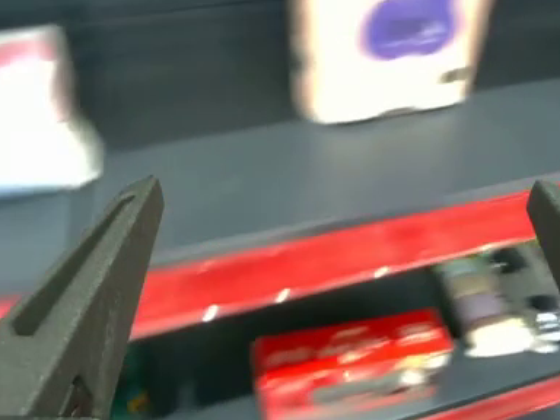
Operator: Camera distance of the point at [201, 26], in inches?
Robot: 21.1 in
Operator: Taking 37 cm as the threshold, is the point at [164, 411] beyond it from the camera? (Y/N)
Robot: Y
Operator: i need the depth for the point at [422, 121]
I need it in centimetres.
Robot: 43.0 cm
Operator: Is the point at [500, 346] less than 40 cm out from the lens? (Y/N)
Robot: N
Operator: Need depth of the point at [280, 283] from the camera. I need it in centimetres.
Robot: 34.2 cm
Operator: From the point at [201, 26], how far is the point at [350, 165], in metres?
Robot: 0.265 m
